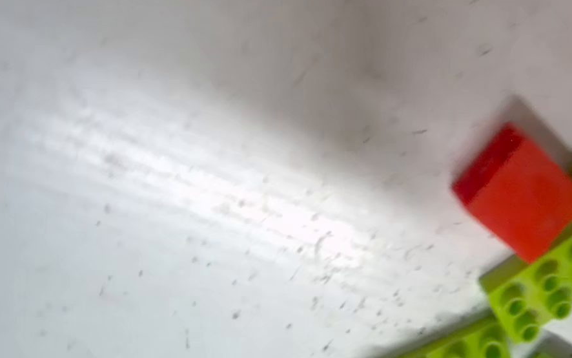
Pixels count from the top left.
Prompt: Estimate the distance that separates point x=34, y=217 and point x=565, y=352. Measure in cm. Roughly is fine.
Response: 21 centimeters

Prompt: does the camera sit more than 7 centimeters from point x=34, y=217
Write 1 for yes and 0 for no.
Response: 1

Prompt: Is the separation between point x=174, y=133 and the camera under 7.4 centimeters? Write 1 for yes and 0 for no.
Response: 0

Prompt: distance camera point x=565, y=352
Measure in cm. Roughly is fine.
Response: 19 centimeters

